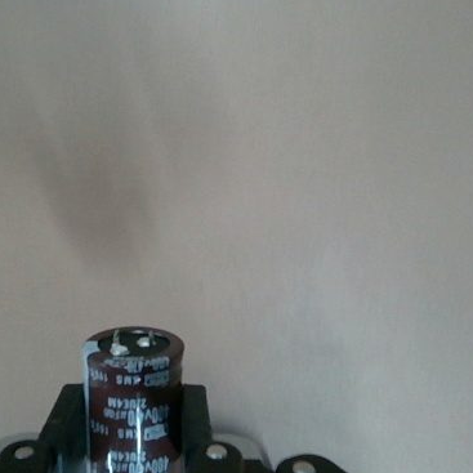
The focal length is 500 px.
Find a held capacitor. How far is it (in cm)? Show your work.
Location: (130, 411)
Opposite edges: (85, 418), (179, 418)
Span in the image = 179 - 85 = 94 px
True span: about 2.7 cm
Distance = focal length * true span / span in the image = 500 * 2.7 / 94 = 14.4 cm
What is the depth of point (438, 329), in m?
0.245
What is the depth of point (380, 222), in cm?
23.5
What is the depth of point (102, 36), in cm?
22.7
